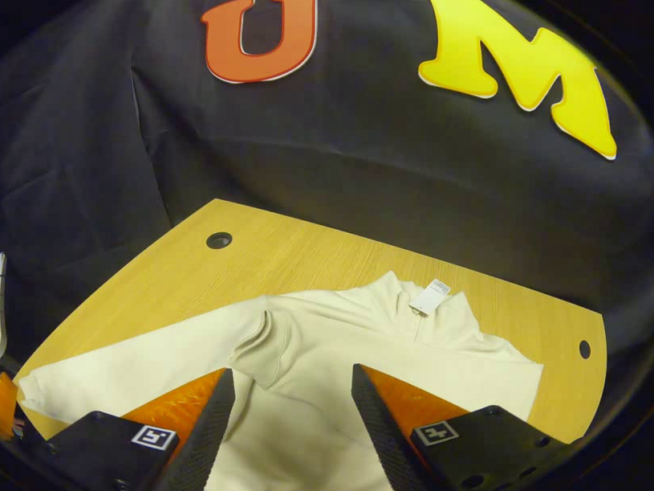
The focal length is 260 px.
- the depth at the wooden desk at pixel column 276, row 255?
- approximately 47.1 cm
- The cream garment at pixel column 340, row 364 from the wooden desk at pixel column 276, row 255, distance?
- approximately 26.1 cm
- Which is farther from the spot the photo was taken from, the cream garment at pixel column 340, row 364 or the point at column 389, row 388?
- the cream garment at pixel column 340, row 364
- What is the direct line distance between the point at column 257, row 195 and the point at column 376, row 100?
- approximately 37.4 cm
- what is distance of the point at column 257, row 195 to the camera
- approximately 59.4 cm
